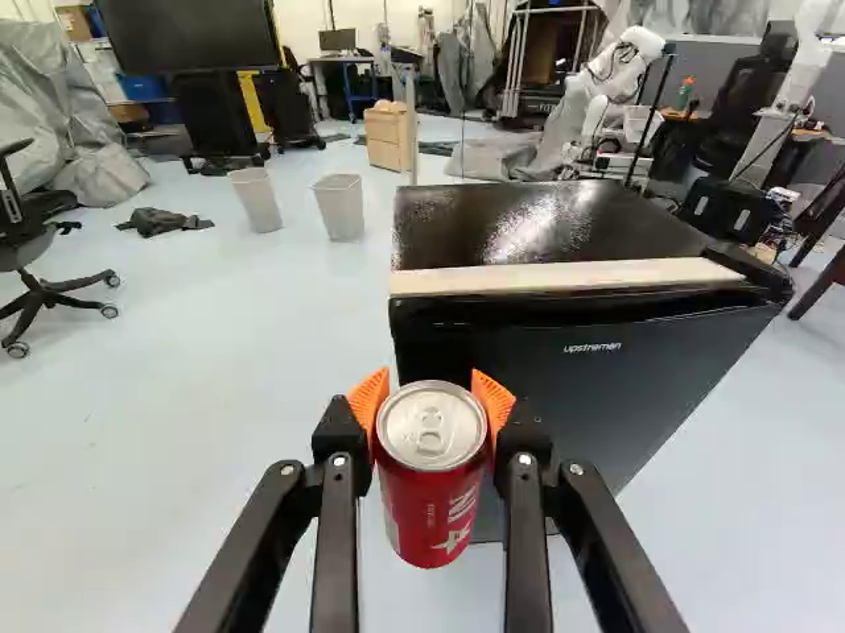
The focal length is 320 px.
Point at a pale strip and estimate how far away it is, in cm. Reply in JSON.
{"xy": [568, 276], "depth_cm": 38.3}
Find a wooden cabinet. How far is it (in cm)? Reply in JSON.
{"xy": [386, 139], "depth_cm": 335.2}
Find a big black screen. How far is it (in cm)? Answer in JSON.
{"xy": [186, 34], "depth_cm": 267.2}
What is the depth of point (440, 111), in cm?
676.3
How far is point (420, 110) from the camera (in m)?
6.778
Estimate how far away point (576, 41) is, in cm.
389.9
